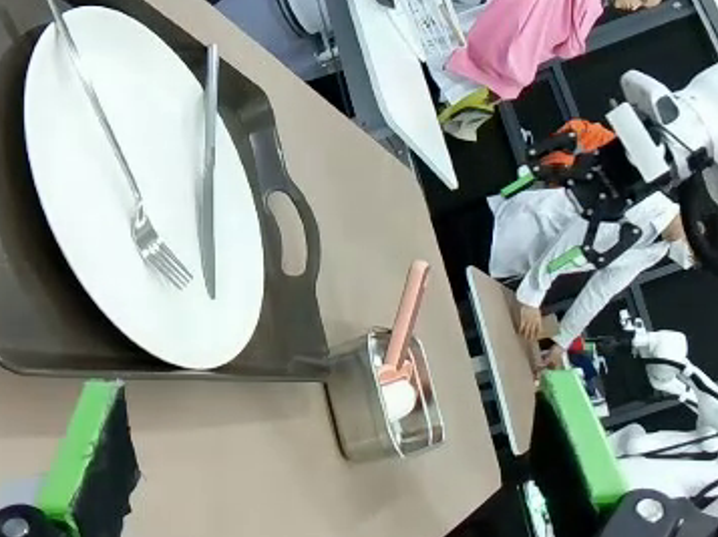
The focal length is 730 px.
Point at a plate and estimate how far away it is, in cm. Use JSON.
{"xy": [151, 95], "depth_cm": 51.5}
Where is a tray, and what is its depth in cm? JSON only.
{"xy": [31, 312], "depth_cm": 35.0}
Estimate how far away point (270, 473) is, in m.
0.516
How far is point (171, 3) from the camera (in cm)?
64.4
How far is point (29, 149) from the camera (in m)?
0.362
